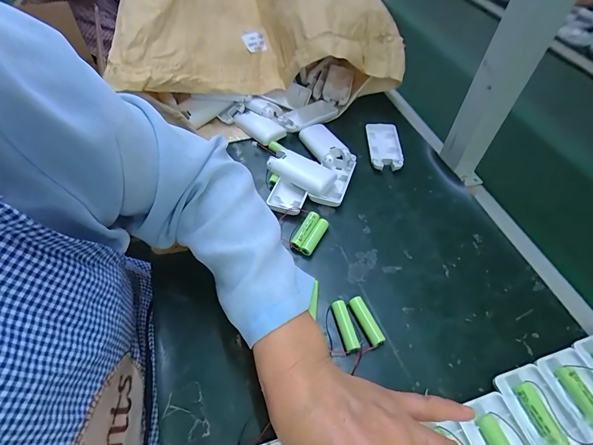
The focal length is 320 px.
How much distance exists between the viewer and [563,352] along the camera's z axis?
0.981 feet

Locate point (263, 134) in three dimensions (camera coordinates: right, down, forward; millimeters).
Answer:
(-51, -135, 495)

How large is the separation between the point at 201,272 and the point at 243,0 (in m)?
0.433

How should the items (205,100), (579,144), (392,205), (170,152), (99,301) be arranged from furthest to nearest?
(579,144), (205,100), (392,205), (170,152), (99,301)

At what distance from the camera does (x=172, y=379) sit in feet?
0.989

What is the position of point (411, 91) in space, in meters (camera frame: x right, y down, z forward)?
(0.229, -0.260, 0.643)

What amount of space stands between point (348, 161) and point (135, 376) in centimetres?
35.0

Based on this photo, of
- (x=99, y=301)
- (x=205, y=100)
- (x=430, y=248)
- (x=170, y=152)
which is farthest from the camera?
(x=205, y=100)

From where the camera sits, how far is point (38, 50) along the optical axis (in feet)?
0.585

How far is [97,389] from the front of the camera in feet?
0.692

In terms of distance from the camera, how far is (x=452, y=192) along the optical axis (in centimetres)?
43.1

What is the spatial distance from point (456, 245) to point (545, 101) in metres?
0.449

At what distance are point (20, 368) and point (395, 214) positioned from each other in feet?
1.230

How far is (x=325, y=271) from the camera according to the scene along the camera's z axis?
0.368 m

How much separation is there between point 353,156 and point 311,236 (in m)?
0.142

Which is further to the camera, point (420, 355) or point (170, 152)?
point (420, 355)

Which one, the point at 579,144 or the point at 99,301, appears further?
the point at 579,144

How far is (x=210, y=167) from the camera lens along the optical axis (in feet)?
0.950

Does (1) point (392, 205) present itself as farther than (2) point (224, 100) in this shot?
No

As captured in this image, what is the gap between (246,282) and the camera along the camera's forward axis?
0.263m

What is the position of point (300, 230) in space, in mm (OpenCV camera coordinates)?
(4, 9, 379)

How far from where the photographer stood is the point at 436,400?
23.6 cm

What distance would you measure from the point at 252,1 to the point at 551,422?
64.0cm
